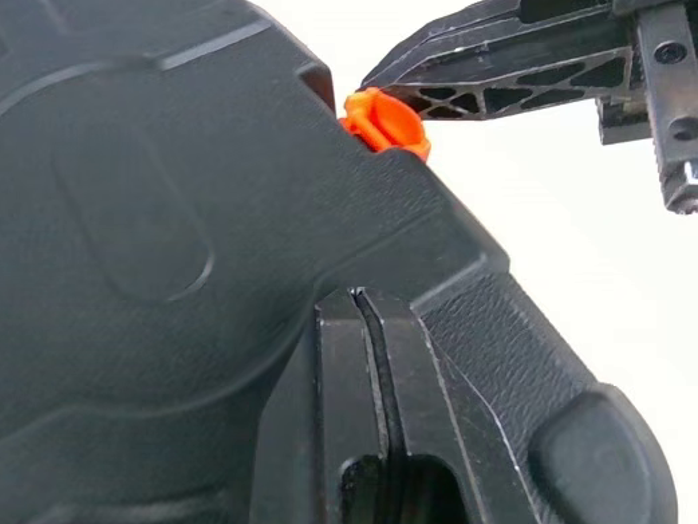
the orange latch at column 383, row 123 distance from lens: 139 mm.
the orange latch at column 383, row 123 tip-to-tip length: 27 mm.
